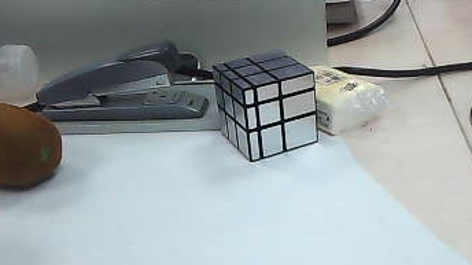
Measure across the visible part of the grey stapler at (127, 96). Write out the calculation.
Physical size ≈ 6.3 cm
Opposite edges: (126, 52), (128, 130)
Size in the image = √((128 - 126)² + (130 - 52)²) = 78 px
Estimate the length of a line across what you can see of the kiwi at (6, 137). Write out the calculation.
Physical size ≈ 5.6 cm
Opposite edges: (6, 105), (6, 187)
Size in the image = 187 - 105 = 82 px
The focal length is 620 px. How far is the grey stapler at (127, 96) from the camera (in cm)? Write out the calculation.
Depth = focal length × physical size / size in the image = 620 × 6.3 / 78 = 50.1 cm
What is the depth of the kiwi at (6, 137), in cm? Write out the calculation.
Depth = focal length × physical size / size in the image = 620 × 5.6 / 82 = 42.3 cm
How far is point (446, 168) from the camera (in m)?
0.44
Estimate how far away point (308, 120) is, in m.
0.46
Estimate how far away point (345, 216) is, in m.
0.39
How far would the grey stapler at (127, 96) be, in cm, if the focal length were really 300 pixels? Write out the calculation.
Depth = focal length × physical size / size in the image = 300 × 6.3 / 78 = 24.2 cm
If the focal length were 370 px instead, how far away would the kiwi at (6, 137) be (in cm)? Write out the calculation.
Depth = focal length × physical size / size in the image = 370 × 5.6 / 82 = 25.3 cm
